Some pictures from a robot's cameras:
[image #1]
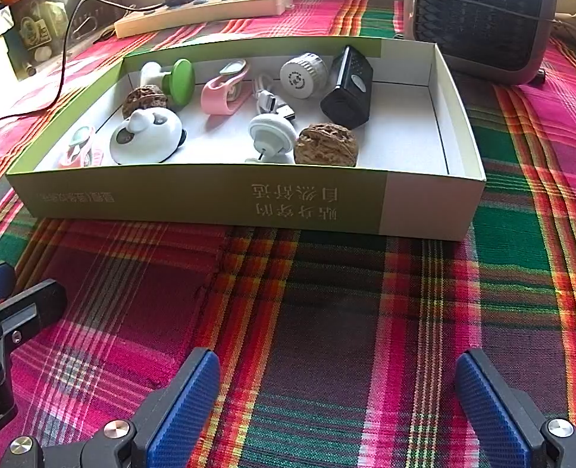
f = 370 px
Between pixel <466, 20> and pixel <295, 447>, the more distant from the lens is pixel <466, 20>.
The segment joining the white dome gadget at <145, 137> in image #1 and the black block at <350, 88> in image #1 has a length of 11.6 centimeters.
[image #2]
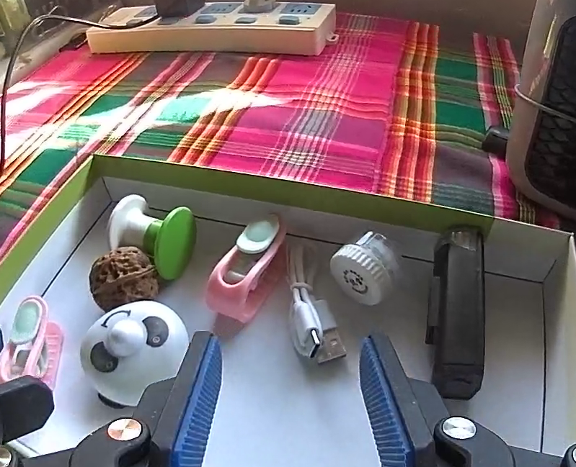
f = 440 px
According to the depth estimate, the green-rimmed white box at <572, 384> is 12.9 centimeters from the camera.
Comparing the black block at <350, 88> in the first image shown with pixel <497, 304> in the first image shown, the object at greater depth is the black block at <350, 88> in the first image shown.
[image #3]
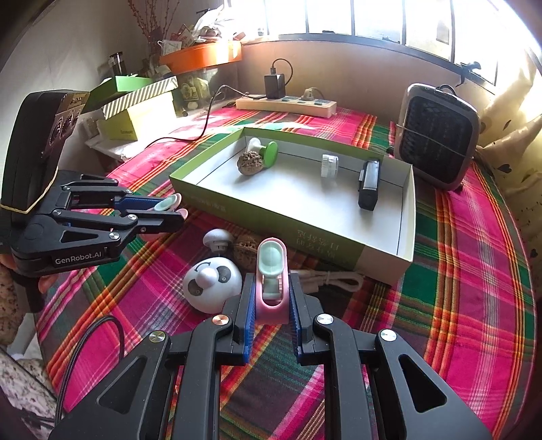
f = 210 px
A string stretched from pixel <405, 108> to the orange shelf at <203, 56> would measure 53.8 centimeters.
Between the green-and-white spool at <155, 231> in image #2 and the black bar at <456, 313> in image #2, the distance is 13.0 centimeters.
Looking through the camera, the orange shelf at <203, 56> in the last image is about 42.0 centimeters away.
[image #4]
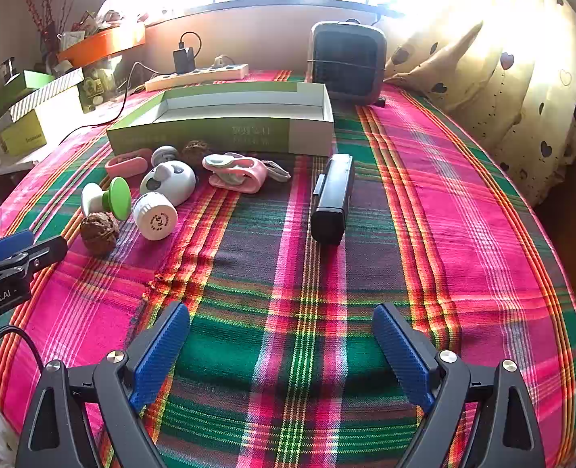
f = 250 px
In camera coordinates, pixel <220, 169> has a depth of 17.1 centimeters.
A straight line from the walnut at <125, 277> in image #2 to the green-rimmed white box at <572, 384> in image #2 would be 17.9 centimeters long.
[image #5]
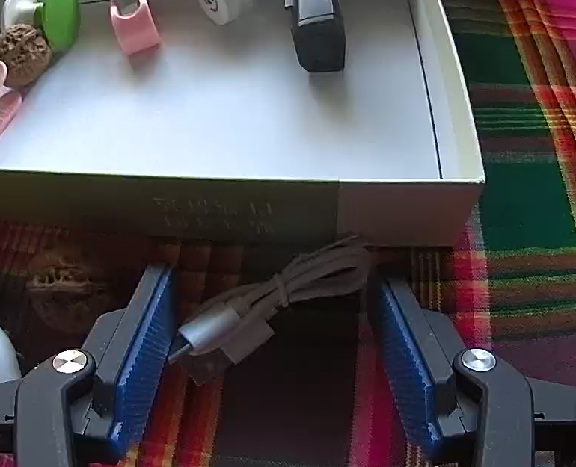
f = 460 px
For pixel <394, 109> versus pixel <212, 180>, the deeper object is pixel <394, 109>.
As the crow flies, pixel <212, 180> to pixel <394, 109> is 8.4 centimeters.
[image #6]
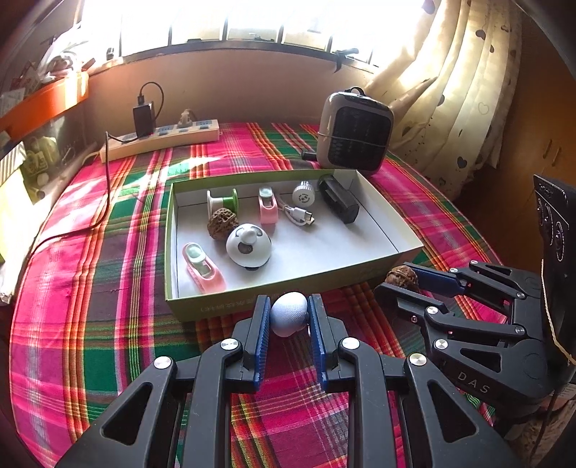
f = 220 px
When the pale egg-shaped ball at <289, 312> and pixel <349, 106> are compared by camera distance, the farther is pixel <349, 106>.
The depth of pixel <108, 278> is 16.1 centimeters.
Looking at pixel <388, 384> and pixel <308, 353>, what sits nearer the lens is pixel <388, 384>.
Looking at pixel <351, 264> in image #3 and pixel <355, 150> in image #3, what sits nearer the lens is pixel <351, 264> in image #3.
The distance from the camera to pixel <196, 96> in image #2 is 32.1 centimeters.
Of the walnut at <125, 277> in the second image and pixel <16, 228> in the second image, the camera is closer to the walnut at <125, 277> in the second image.
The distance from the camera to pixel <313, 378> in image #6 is 14.0 centimeters.
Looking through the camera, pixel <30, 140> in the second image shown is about 30.4 centimeters away.
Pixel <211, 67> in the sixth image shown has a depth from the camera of 38.7 centimeters.
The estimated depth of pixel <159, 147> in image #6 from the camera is 34.0 centimeters.
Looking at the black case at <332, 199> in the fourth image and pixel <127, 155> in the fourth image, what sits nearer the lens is the black case at <332, 199> in the fourth image.
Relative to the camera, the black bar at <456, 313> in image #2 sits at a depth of 15.3 centimeters.
